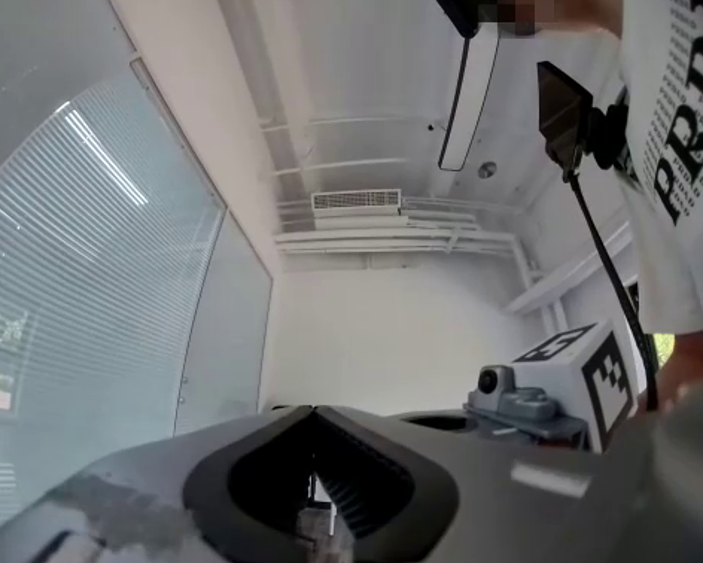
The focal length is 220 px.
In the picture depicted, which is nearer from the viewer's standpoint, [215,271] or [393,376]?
[215,271]

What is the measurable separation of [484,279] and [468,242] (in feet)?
2.13

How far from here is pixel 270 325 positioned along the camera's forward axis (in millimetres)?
2320

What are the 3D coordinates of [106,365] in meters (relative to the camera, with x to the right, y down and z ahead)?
(-0.828, 0.295, 0.461)

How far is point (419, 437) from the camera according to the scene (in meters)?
0.07

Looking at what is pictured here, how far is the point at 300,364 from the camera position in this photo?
88.90 inches

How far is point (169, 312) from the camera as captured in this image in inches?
32.77

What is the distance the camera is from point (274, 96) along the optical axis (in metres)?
1.57

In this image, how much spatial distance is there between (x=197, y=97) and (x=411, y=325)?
2796 mm

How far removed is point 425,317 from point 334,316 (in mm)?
1084

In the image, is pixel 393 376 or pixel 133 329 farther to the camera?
pixel 393 376

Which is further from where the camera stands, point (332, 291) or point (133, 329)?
point (332, 291)

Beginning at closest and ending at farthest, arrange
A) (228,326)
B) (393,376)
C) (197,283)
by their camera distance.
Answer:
(197,283), (228,326), (393,376)

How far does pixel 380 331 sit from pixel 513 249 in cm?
209.6

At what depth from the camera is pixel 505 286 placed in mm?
3027

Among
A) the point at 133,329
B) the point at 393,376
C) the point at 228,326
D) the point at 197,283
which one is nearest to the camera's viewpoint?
the point at 133,329

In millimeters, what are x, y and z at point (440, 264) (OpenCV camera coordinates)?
(1210, -234, 3055)

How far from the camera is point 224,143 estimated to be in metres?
1.24

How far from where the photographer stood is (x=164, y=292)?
80.5 centimetres

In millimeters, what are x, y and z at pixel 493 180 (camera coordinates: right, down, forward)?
(1736, -1189, 2455)

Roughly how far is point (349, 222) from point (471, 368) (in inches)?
85.42

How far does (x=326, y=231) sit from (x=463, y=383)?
228.8 cm

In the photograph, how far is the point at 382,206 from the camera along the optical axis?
2248mm
